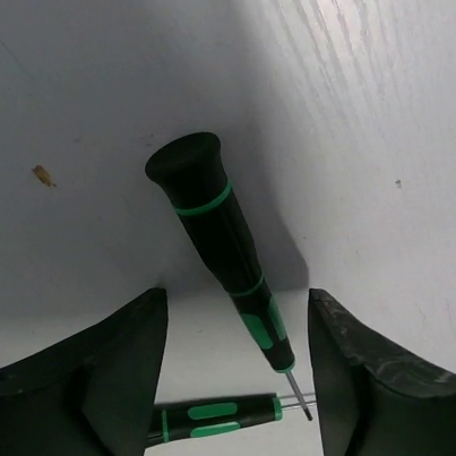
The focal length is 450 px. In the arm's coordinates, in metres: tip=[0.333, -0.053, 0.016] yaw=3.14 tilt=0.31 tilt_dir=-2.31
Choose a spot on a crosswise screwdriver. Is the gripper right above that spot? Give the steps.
Crosswise screwdriver: pixel (188, 170)
Where the gripper would land: (235, 297)
Gap right in the image ≈ -0.012 m
Gap up in the image ≈ 0.054 m
Image right, in the arm's axes = (cos(yaw), sin(yaw)) = (cos(3.14), sin(3.14)) = (-1.000, 0.002)
Image up, in the arm's axes = (-sin(yaw), cos(yaw)) = (-0.002, -1.000)
Move = gap right · image right + gap up · image up = -0.012 · (-1.000, 0.002) + 0.054 · (-0.002, -1.000) = (0.012, -0.054) m
New position = tip + move = (0.333, -0.053) + (0.012, -0.054) = (0.345, -0.107) m
Distance to move = √(0.012² + (-0.054)²) = 0.055 m
Lined up (within 0.02 m)? 0.055 ≥ 0.02, so no
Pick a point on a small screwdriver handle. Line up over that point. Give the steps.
Small screwdriver handle: pixel (216, 415)
Where the gripper would land: (235, 297)
Gap right in the image ≈ -0.011 m
Gap up in the image ≈ -0.066 m
Image right, in the arm's axes = (cos(yaw), sin(yaw)) = (cos(3.14), sin(3.14)) = (-1.000, 0.002)
Image up, in the arm's axes = (-sin(yaw), cos(yaw)) = (-0.002, -1.000)
Move = gap right · image right + gap up · image up = -0.011 · (-1.000, 0.002) + (-0.066) · (-0.002, -1.000) = (0.011, 0.066) m
New position = tip + move = (0.333, -0.053) + (0.011, 0.066) = (0.344, 0.013) m
Distance to move = √(0.011² + 0.066²) = 0.067 m
Lined up already (within 0.02 m)? 0.067 ≥ 0.02, so no
